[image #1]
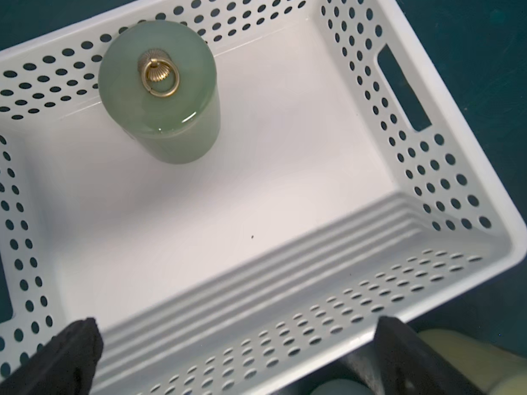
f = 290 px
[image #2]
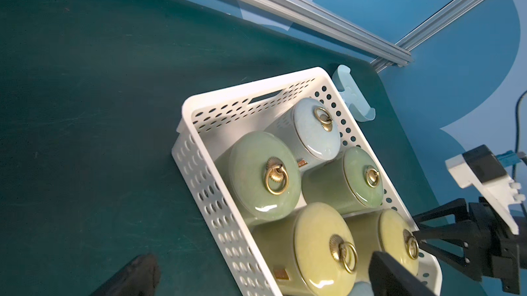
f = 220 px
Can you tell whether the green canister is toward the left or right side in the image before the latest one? left
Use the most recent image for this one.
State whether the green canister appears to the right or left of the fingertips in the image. right
